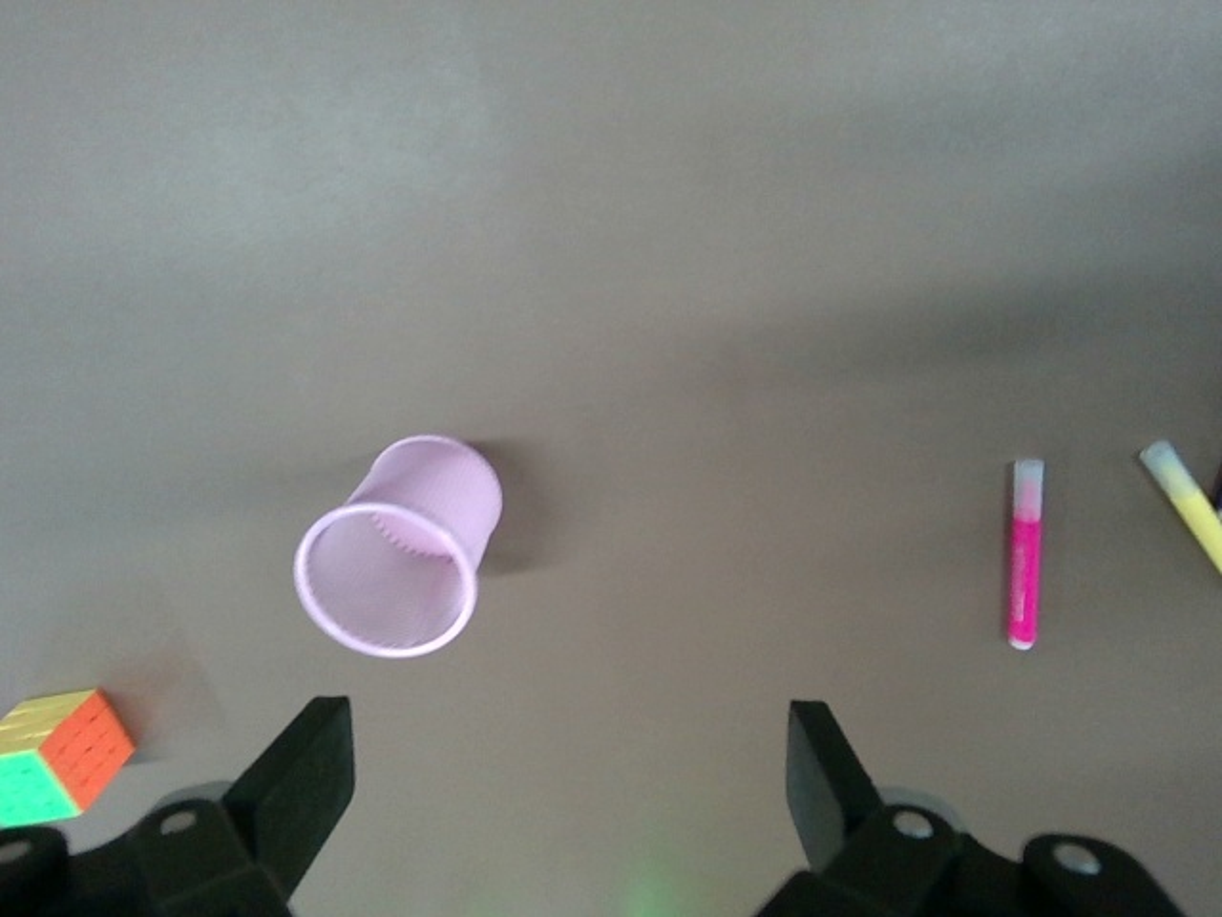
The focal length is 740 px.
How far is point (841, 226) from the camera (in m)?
0.387
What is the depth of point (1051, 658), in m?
0.493
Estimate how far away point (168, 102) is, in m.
0.373
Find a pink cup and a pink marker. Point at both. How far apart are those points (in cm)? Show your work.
Pink cup: at (384, 568), depth ≈ 44.1 cm
Pink marker: at (1028, 472), depth ≈ 43.6 cm
Difference in the image plane ≈ 38.7 cm
Depth difference = 44.1 − 43.6 = 0.5 cm
Total distance = √(difference in the image plane² + depth difference²) = √(38.7² + 0.5²) = 38.7 cm
